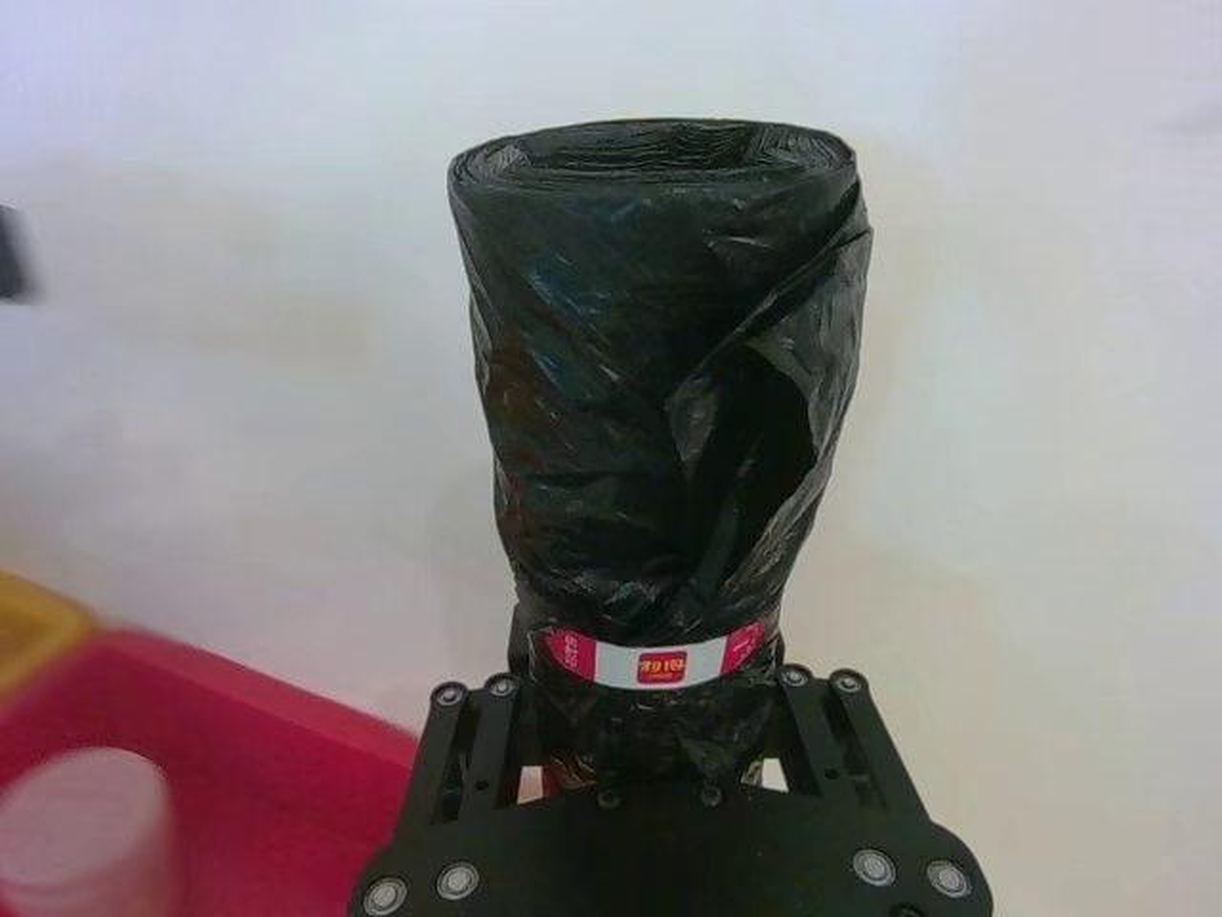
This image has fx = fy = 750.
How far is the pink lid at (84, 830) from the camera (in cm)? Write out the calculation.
True span ≈ 4.5 cm
Edges: (84, 749), (84, 881)
Span in pixels = 881 - 749 = 132 px
Depth = focal length × true span / span in pixels = 750 × 4.5 / 132 = 25.6 cm
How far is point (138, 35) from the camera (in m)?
0.20
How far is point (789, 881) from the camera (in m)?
0.09
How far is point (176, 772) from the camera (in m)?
0.34
